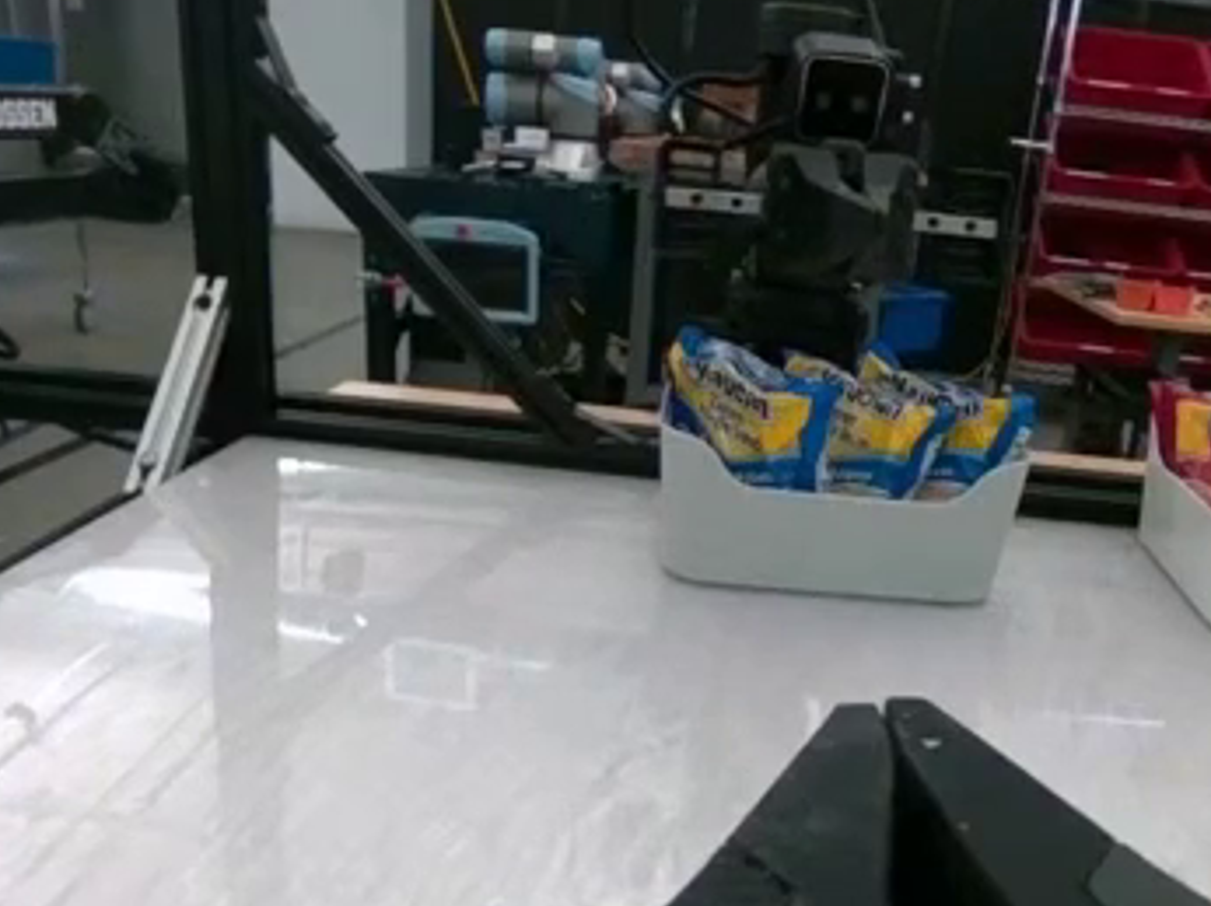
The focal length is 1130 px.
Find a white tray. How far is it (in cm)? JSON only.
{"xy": [764, 540], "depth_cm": 58.5}
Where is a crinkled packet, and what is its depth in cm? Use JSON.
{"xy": [754, 407], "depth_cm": 55.9}
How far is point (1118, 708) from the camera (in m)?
0.511
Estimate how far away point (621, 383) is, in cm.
292.8
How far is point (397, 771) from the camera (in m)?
0.402
